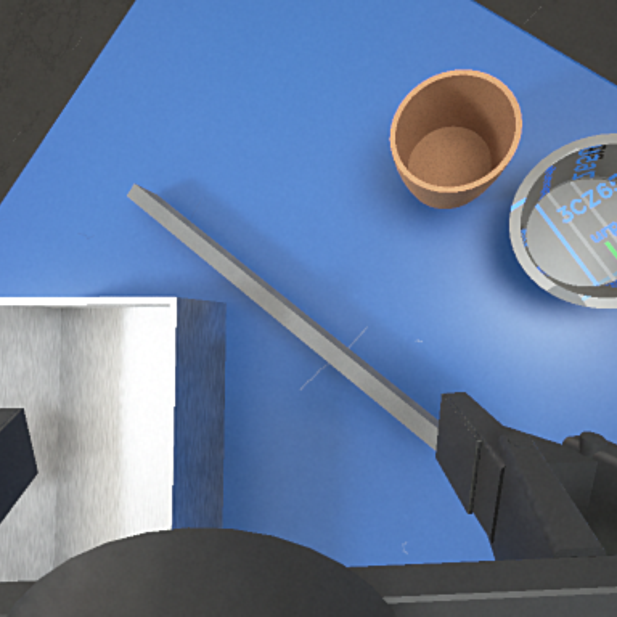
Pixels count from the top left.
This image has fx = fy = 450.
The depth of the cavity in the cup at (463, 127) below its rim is 0.039 m.
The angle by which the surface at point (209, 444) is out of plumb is 0 deg.
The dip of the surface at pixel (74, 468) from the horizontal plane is 0 deg.
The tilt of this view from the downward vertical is 15 deg.
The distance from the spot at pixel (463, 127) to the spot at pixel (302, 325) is 0.119 m.
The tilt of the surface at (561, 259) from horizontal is 0 deg.
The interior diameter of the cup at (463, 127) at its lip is 0.044 m.
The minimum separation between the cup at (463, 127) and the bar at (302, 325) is 0.076 m.
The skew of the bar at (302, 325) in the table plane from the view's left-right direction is 38 deg.
